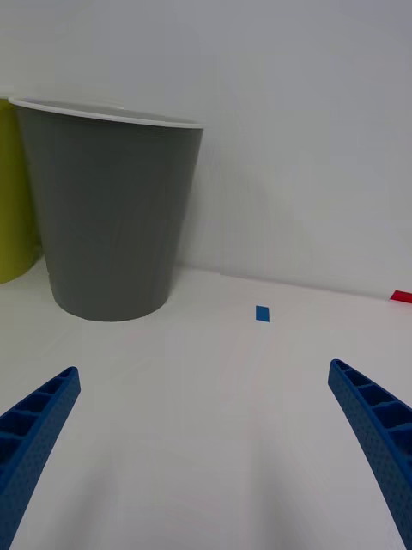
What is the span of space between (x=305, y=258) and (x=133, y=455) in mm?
401

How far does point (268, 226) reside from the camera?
529 mm

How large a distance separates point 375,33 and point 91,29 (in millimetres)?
348

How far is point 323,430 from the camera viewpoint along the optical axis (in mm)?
307

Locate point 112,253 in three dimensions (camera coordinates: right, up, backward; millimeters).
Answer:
(-97, 26, -362)

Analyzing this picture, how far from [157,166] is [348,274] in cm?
38.1

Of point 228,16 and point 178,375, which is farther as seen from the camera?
point 228,16

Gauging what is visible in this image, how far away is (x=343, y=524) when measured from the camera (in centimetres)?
23.7

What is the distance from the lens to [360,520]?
9.48 inches

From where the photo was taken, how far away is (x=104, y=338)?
382 millimetres

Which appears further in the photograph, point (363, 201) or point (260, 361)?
point (363, 201)

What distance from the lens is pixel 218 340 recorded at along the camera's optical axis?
1.337 ft

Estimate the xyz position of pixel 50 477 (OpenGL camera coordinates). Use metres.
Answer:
(-0.109, -0.143, -0.238)

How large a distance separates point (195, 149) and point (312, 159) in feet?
0.648

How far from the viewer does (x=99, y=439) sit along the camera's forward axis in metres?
0.270

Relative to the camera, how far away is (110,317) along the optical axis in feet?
1.335

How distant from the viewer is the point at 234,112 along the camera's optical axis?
1.484 feet

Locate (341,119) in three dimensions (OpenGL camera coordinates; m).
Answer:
(0.184, 0.210, -0.445)

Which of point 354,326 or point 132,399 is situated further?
point 354,326

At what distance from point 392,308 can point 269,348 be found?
0.879ft

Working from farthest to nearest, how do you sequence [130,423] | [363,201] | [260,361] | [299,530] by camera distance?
[363,201]
[260,361]
[130,423]
[299,530]

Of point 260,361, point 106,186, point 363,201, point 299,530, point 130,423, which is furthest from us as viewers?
point 363,201

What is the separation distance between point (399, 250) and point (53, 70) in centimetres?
56.8
